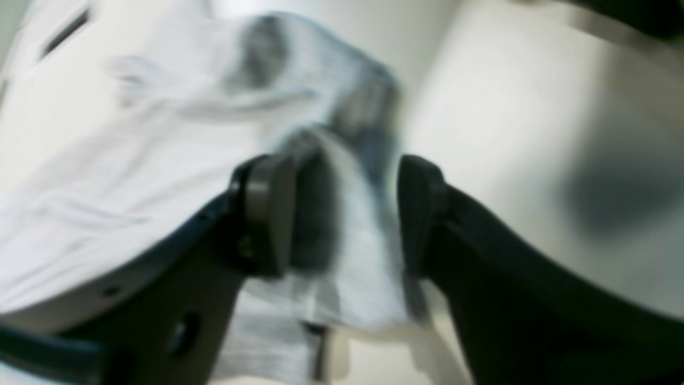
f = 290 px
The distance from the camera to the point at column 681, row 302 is fourteen centimetres.
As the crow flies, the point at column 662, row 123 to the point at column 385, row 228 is sixteen centimetres.
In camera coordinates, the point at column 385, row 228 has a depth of nineteen centimetres.
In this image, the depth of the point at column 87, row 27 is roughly forty-four centimetres.
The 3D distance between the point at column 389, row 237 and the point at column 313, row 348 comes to nine centimetres.
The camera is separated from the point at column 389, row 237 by eighteen centimetres.
